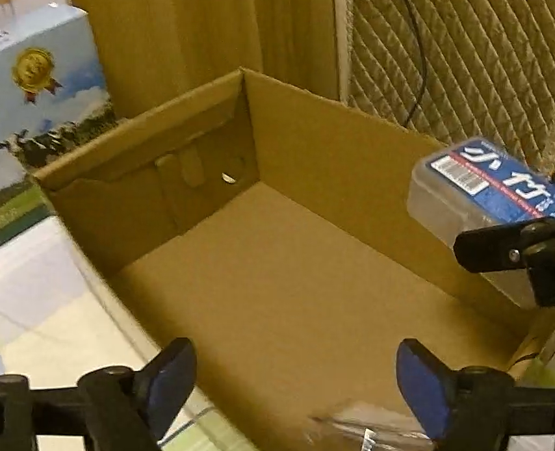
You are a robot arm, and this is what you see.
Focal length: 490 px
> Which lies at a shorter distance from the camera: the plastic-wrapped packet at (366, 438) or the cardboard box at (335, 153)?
plastic-wrapped packet
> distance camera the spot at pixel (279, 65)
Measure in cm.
85.6
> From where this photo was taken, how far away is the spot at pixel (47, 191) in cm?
34.5
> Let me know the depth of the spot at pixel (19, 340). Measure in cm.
38.1
